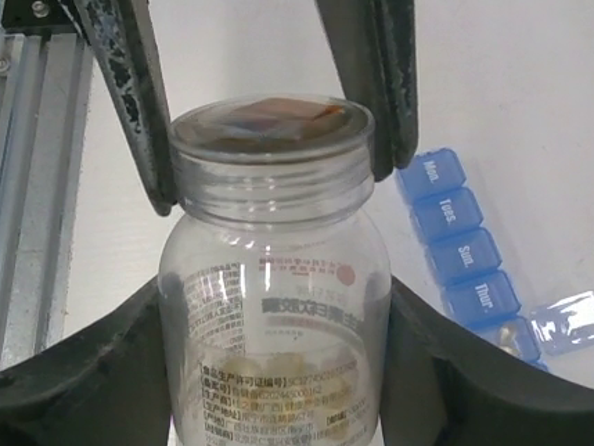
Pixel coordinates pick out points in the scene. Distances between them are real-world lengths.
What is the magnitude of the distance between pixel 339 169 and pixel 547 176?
32.1 cm

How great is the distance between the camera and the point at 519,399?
0.07 meters

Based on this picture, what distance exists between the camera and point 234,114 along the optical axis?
108 millimetres

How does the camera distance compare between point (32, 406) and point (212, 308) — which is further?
point (212, 308)

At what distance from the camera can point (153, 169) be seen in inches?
3.88

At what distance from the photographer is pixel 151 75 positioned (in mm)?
94

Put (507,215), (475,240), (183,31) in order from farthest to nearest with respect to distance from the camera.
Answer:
(183,31)
(507,215)
(475,240)

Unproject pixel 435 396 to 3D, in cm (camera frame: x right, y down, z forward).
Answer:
(2.2, 2.8, 8.7)

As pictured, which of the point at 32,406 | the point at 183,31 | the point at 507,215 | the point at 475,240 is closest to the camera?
the point at 32,406

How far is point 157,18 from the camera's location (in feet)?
1.40

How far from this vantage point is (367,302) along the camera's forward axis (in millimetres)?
107

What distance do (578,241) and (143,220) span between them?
0.949ft

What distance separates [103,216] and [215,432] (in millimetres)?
290

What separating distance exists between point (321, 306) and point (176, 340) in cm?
3.3

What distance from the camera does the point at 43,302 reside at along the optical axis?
355 millimetres

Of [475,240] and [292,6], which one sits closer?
[475,240]

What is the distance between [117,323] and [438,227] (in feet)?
0.87

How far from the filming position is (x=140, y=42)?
0.297 feet

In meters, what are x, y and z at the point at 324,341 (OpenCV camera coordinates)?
(0.005, 0.023, 0.103)

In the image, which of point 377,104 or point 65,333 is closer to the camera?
point 377,104

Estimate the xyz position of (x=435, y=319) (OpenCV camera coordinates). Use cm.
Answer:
(2.8, 1.9, 10.9)

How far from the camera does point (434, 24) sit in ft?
1.36

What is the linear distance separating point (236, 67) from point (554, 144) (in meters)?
0.24
